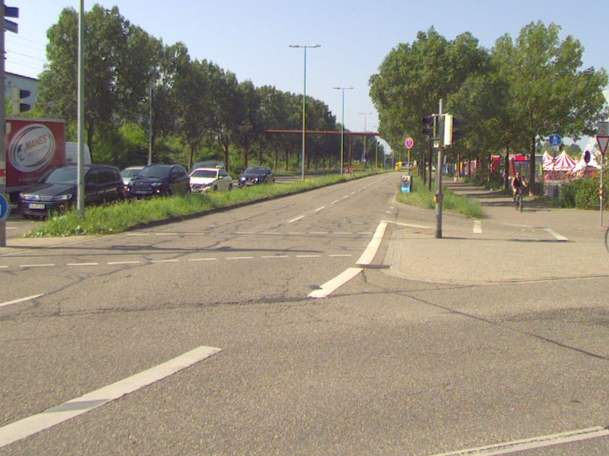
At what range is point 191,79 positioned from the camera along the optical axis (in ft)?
195

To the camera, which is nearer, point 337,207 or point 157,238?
point 157,238

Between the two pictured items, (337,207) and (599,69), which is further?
(599,69)

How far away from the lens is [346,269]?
1115cm

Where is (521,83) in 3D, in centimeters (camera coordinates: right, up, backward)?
(1127, 727, -3603)

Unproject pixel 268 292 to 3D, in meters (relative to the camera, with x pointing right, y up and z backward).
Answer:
(-0.49, -0.80, -8.96)

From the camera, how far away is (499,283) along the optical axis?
10.2m

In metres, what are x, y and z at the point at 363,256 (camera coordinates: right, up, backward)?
(1.11, -0.50, -13.15)

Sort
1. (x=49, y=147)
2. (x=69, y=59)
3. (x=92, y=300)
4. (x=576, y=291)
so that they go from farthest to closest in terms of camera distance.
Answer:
(x=69, y=59)
(x=49, y=147)
(x=576, y=291)
(x=92, y=300)

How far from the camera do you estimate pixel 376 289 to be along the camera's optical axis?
365 inches

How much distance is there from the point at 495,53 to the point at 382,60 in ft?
18.1

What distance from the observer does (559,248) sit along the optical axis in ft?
50.1

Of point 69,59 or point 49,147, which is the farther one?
point 69,59

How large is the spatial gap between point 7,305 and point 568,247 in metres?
12.3

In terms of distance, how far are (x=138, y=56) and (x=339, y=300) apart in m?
42.7

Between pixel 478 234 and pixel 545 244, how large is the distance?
2.44 metres

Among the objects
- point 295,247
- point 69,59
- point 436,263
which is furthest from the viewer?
point 69,59

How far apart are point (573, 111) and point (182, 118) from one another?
3834 centimetres

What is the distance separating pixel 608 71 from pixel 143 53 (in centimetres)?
3006

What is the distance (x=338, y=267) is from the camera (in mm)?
11339

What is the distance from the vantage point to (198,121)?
62.5 m

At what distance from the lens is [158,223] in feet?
61.3

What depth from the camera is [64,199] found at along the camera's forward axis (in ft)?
63.8
